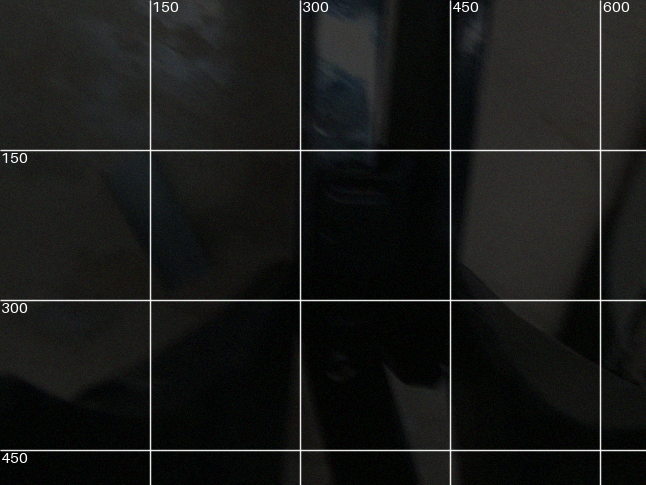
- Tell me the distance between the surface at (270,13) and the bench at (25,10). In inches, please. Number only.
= 2.1
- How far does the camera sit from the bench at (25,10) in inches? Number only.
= 5.2
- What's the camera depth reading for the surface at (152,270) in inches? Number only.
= 6.3
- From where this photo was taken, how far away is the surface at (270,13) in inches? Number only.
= 6.0
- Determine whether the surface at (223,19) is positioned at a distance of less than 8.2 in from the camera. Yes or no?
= yes
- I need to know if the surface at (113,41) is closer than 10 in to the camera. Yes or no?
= yes
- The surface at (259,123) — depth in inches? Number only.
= 6.3
